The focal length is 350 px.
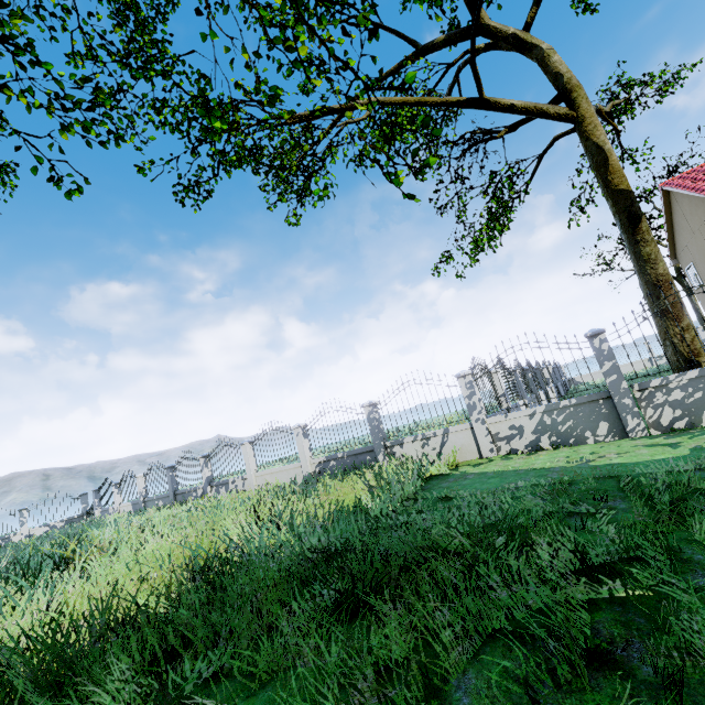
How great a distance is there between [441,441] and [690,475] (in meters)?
6.39

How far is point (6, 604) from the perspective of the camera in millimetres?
5457

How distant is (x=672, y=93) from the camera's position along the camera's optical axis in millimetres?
23375

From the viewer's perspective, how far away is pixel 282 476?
532 inches

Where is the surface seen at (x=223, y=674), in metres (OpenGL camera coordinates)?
(-1.02, -2.54, -2.78)

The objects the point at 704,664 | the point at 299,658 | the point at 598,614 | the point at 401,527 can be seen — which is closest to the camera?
the point at 704,664

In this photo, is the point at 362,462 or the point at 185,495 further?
the point at 185,495

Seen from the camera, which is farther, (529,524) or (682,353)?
(682,353)

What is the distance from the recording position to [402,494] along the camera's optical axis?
6902 millimetres

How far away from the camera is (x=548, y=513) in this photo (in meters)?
3.92

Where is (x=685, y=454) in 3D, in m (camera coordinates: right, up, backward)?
(4.79, -1.46, -5.06)

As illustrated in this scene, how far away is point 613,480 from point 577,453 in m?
2.31

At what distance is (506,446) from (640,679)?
301 inches

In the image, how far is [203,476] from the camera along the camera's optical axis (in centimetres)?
1631

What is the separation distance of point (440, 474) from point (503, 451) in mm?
1841

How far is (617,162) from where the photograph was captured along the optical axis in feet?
46.4

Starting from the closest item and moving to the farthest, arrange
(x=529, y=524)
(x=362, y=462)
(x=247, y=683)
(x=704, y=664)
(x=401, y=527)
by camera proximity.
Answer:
(x=704, y=664)
(x=247, y=683)
(x=529, y=524)
(x=401, y=527)
(x=362, y=462)

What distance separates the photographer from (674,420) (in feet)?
23.5

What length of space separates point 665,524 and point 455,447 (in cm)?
619

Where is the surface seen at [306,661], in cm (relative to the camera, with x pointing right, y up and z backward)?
(-31, -211, -241)

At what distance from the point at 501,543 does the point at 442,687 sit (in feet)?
5.95

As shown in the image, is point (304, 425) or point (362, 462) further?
point (304, 425)

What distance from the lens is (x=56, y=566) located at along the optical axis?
6555mm
